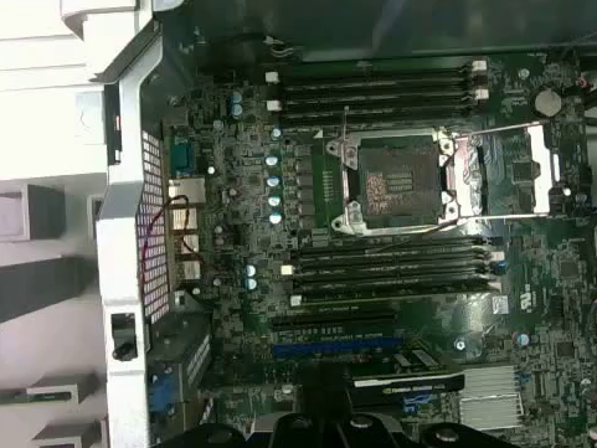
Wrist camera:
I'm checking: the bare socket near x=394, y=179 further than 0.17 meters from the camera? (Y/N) Y
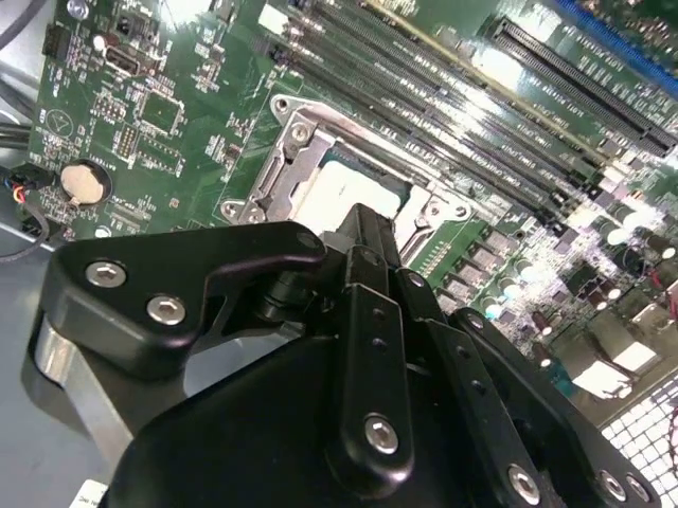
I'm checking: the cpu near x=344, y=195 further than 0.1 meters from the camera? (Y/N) Y
